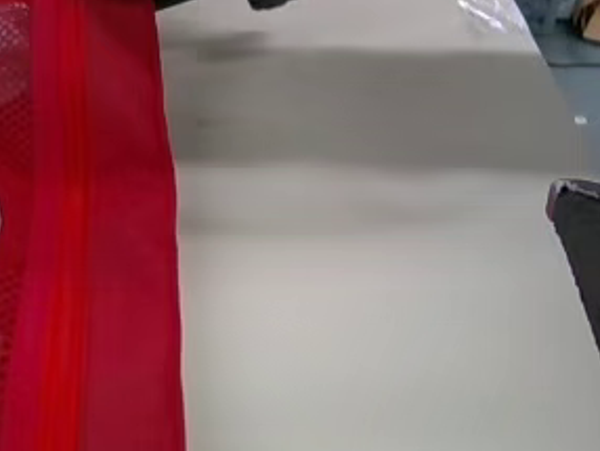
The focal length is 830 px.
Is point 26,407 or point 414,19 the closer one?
point 26,407

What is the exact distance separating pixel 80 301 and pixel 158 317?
0.025 m

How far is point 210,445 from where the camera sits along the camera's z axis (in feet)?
0.795

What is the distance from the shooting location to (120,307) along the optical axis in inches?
10.25

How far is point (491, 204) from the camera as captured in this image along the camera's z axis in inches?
12.34

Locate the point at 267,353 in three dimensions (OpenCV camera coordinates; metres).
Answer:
(-0.011, 0.040, 0.264)

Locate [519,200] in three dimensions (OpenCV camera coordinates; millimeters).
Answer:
(81, -10, 316)

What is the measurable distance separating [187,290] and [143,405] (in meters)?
0.048

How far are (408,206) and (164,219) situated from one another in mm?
90

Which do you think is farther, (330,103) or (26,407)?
(330,103)

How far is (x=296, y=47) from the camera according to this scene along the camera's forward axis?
362 mm

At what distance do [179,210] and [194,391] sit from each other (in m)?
0.073

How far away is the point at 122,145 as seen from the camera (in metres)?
0.292

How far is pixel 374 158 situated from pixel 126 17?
11.3cm

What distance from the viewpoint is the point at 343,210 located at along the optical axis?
30.6 centimetres

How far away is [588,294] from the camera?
101 mm

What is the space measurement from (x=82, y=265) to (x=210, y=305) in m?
0.044

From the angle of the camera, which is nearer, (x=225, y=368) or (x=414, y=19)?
(x=225, y=368)

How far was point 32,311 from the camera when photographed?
25.2 cm

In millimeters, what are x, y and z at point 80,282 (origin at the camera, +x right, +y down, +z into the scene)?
(-71, 18, 263)

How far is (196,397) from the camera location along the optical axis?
252 millimetres
